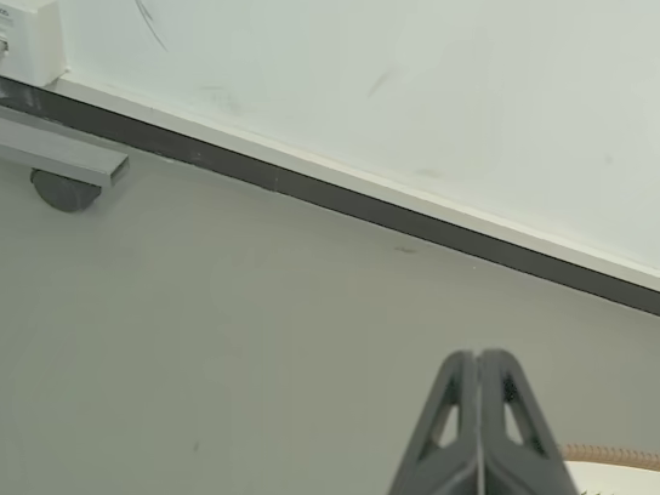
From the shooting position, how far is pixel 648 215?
700 mm

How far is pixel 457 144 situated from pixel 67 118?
492 millimetres

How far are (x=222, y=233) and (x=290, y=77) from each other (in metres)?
0.203

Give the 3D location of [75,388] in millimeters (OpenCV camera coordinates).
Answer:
(-229, 132, 589)

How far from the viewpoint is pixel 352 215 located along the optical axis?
82.9cm

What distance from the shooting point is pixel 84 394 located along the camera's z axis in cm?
58.6

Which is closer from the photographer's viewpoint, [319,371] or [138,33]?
[319,371]

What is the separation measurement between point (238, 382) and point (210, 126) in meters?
0.346

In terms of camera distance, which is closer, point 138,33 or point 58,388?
point 58,388

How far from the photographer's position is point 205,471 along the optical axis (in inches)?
21.25

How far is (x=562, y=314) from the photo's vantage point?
75.2cm

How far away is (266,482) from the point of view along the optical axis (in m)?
0.537

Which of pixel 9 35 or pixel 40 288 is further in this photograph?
pixel 9 35

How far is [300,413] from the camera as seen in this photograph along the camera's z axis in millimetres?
595

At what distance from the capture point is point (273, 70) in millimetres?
745

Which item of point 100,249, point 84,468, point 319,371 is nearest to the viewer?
point 84,468

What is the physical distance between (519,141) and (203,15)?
1.255ft

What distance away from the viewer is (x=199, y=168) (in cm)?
85.3

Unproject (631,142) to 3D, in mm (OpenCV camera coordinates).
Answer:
(350, -127, 654)

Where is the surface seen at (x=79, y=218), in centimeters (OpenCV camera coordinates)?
(-27.7, -2.9, 75.3)

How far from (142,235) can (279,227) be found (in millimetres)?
157

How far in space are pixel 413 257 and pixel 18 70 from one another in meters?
0.506

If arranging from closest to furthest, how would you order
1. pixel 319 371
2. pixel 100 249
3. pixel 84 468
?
pixel 84 468 < pixel 319 371 < pixel 100 249
